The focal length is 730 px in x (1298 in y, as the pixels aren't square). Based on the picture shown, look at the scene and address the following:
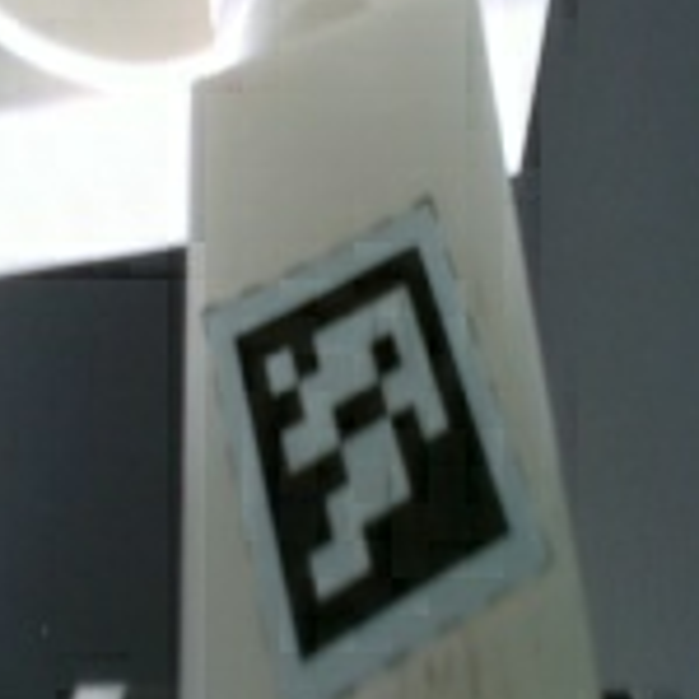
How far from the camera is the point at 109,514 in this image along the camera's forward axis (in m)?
0.21

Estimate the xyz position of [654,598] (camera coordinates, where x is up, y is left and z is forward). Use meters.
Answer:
(-0.055, -0.119, 0.292)

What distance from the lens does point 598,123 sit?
0.19m

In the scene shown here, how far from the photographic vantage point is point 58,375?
7.49 inches

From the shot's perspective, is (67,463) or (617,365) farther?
(617,365)

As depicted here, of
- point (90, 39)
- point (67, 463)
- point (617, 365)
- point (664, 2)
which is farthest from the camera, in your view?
point (617, 365)

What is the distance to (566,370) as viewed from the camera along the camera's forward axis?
0.23 m

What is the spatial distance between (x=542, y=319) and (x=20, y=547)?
6.19 inches

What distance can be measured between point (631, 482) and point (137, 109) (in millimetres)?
192

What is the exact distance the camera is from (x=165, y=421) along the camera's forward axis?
20.4 centimetres

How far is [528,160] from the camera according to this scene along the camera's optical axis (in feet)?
0.63

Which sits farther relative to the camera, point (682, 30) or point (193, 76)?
point (682, 30)

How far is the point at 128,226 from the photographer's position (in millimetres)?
141

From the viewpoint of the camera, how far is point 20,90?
0.423 feet

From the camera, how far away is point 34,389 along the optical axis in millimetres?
190

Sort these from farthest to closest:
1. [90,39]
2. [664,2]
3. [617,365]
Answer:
1. [617,365]
2. [664,2]
3. [90,39]

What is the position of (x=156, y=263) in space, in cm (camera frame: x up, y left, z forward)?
(1.2, 4.8, 18.2)

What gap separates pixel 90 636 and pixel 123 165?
129mm

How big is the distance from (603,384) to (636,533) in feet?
0.18

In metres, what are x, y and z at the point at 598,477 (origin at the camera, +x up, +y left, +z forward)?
(-0.024, -0.084, 0.253)

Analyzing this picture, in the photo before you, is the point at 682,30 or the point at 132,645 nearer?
the point at 682,30

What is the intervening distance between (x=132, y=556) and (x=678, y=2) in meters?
0.17
